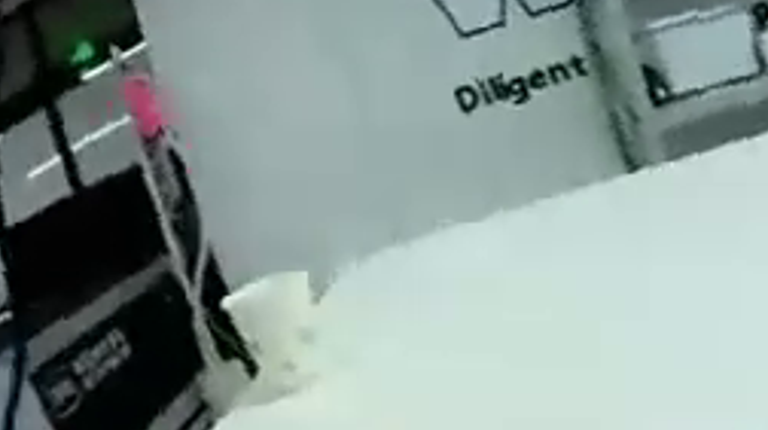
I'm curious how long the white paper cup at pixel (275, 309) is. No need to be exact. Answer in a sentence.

Measured end to end, the white paper cup at pixel (275, 309) is approximately 9 centimeters.

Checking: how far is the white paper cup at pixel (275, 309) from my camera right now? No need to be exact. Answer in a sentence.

The distance between the lens and the white paper cup at pixel (275, 309) is 47 centimeters.

